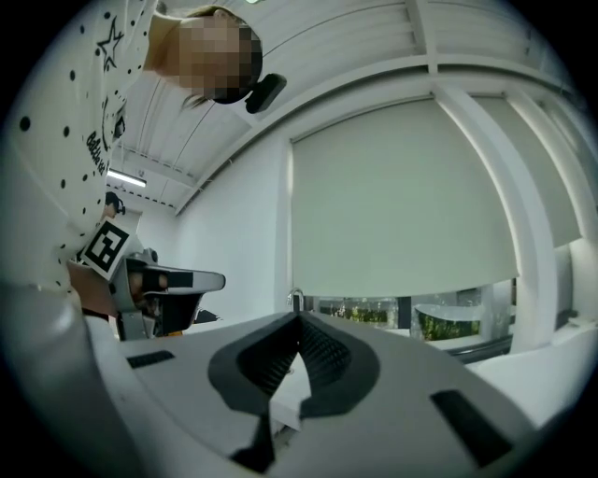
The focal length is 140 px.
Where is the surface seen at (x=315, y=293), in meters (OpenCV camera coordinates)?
(0.094, 0.347, 0.928)

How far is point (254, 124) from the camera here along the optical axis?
4.127 ft

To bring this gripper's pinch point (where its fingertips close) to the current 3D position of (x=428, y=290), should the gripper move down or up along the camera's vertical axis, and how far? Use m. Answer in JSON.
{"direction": "down", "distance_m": 0.203}

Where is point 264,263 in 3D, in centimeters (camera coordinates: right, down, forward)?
(-26.3, 15.3, 99.3)

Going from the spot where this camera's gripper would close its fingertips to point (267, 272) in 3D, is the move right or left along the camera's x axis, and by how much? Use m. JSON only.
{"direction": "left", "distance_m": 0.229}

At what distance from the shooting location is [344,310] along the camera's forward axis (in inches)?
42.13

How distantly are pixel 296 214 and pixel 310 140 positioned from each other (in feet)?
2.69

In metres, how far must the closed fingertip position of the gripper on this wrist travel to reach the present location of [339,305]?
1.15

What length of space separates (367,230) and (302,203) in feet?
1.84

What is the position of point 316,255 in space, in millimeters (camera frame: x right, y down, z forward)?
(103, 90, 982)

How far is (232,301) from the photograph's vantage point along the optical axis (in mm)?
1127

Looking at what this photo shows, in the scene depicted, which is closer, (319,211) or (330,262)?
(330,262)

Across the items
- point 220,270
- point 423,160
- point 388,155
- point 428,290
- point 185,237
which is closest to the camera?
point 428,290

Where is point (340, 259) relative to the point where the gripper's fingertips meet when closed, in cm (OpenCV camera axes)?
(25.6, 5.3, 77.7)

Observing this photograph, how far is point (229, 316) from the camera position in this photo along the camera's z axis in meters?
1.12

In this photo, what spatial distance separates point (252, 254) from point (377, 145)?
1.29 metres

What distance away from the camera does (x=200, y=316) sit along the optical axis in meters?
1.29

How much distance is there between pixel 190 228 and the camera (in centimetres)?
224.8

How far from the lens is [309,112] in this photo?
3.709ft

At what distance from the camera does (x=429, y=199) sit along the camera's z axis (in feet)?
2.13

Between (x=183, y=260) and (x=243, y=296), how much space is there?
79.42 inches

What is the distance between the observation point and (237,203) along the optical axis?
1384 mm

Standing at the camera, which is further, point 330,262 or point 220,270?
point 220,270

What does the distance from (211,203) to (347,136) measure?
191.7cm

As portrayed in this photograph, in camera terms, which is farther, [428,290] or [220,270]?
[220,270]

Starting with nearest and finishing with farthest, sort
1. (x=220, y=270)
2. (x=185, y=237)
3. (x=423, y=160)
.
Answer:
(x=423, y=160)
(x=220, y=270)
(x=185, y=237)

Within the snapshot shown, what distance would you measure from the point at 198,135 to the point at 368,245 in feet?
7.84
